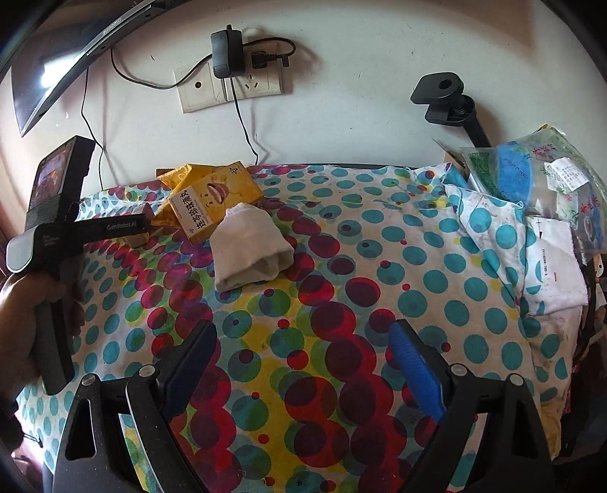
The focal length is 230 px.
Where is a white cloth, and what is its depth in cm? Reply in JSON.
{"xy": [251, 250], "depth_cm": 17.4}
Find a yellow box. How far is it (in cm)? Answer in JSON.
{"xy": [201, 204], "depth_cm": 20.6}
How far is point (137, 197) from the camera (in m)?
0.343
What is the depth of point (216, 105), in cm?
29.4
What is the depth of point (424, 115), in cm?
27.1
